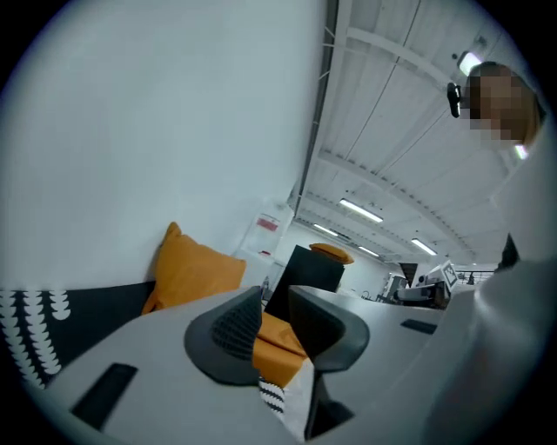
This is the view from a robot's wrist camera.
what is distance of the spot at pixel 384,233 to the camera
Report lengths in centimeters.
302.9 centimeters
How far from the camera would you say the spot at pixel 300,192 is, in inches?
132.3 inches
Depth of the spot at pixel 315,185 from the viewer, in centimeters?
296.5 centimeters
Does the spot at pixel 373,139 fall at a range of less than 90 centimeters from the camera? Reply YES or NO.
NO
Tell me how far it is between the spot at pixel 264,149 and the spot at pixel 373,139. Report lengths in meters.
1.607 meters
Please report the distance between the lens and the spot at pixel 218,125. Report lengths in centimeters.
33.5 centimeters
